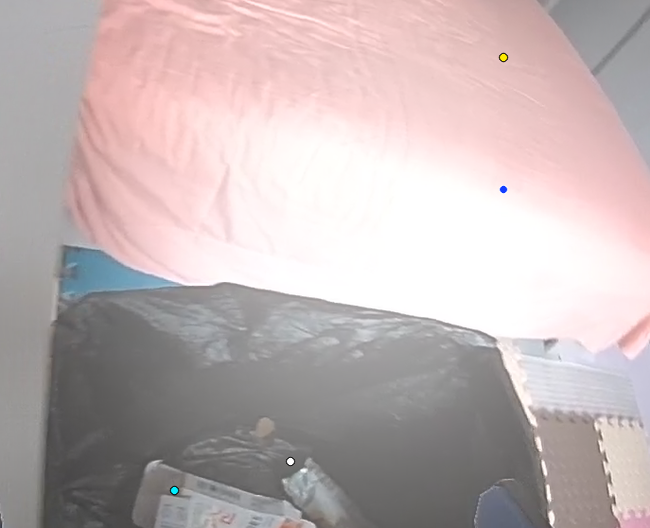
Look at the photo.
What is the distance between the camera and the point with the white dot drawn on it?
50.6 cm
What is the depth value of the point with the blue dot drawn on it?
102.6 cm
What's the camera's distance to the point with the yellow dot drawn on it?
135.4 cm
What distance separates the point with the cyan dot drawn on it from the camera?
42.2 cm
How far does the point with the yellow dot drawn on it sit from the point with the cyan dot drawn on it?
129.7 cm
